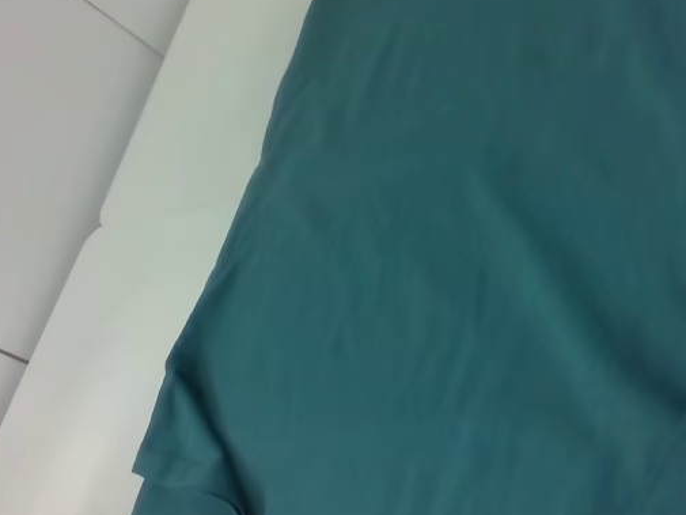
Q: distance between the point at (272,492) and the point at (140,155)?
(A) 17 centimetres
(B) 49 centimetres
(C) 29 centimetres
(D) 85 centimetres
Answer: (B)
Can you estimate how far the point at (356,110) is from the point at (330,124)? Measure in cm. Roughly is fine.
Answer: 3 centimetres
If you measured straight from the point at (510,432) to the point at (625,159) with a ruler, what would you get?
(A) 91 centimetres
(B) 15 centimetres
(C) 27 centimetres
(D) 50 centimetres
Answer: (B)
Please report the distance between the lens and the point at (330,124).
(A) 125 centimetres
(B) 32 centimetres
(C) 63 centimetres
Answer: (C)
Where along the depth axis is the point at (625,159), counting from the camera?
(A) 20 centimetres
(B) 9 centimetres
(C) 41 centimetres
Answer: (C)
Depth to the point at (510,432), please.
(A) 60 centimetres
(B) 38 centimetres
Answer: (B)
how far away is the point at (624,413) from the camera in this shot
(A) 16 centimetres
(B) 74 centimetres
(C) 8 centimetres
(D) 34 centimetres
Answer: (D)
